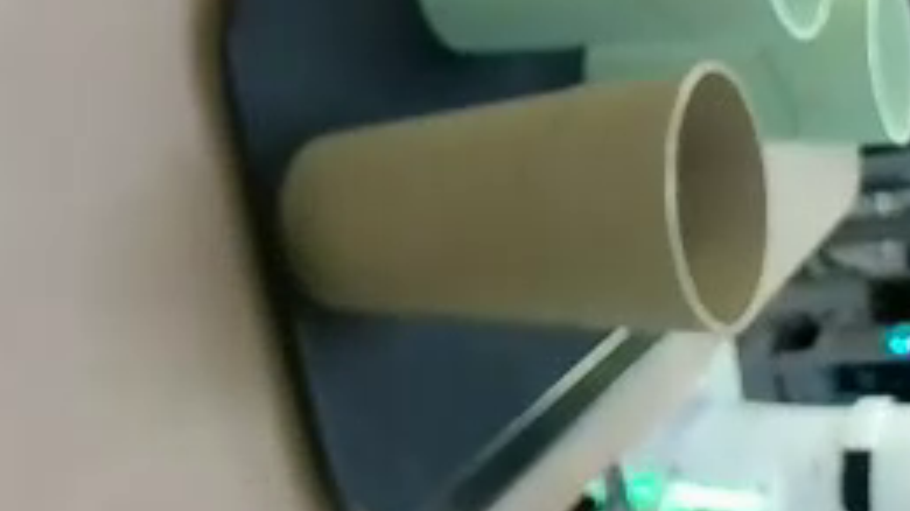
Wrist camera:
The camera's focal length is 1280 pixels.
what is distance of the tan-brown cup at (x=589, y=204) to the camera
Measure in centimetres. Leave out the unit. 38.0
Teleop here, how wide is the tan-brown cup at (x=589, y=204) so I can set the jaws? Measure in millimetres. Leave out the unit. 71
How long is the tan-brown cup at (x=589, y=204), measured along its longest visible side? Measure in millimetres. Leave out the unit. 170
